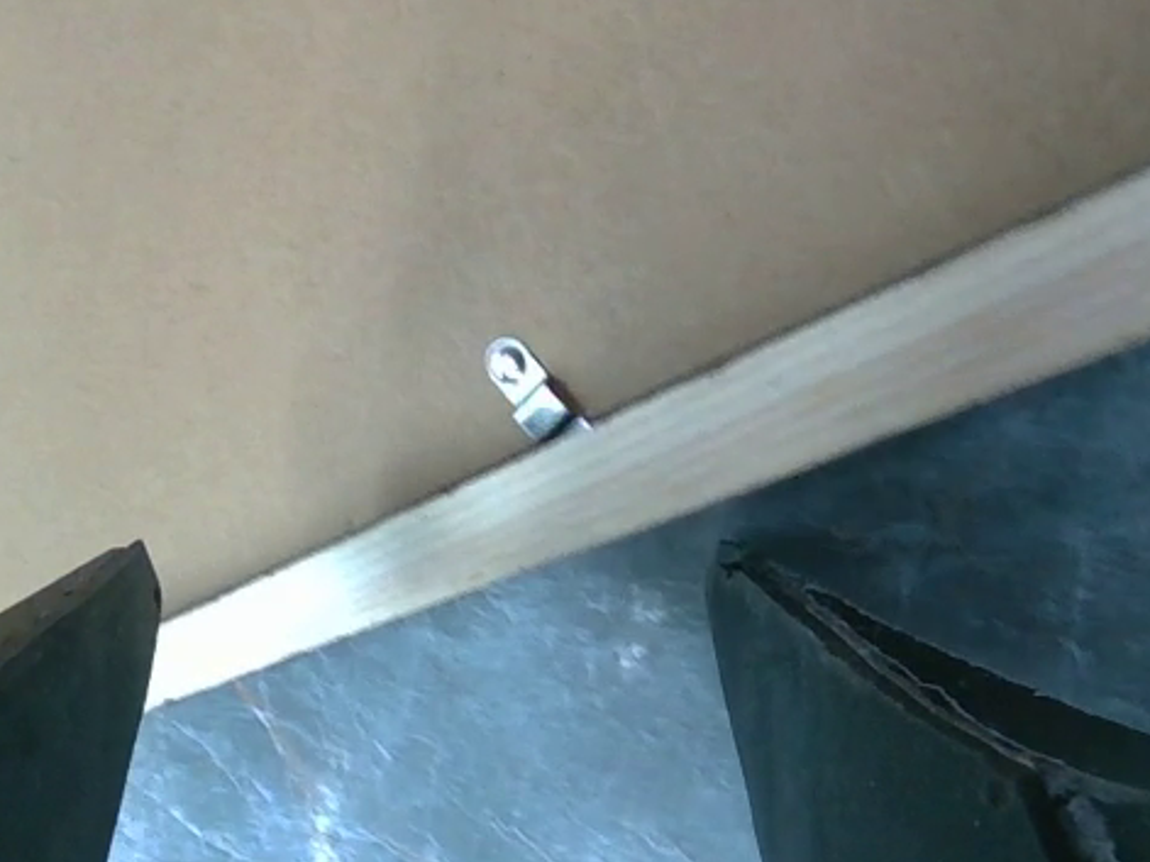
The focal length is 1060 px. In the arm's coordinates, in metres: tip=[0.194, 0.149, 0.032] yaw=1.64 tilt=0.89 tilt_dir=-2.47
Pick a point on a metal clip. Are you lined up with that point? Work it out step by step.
Metal clip: pixel (543, 411)
Spot straight below the gripper: (504, 537)
Error right in the picture ≈ 0.004 m
Error up in the picture ≈ 0.020 m
Picture right, in the arm's axes = (cos(yaw), sin(yaw)) = (cos(1.64), sin(1.64)) = (-0.069, 0.998)
Picture up, in the arm's axes = (-sin(yaw), cos(yaw)) = (-0.998, -0.069)
Move = error right * picture right + error up * picture up = 0.004 * (-0.069, 0.998) + 0.020 * (-0.998, -0.069) = (-0.020, 0.003) m
New position = tip + move = (0.194, 0.149) + (-0.020, 0.003) = (0.174, 0.152) m
Length of the move = sqrt((-0.020)^2 + 0.003^2) = 0.02022 m
Lined up (within 0.02 m)? 0.02022 >= 0.02, so no
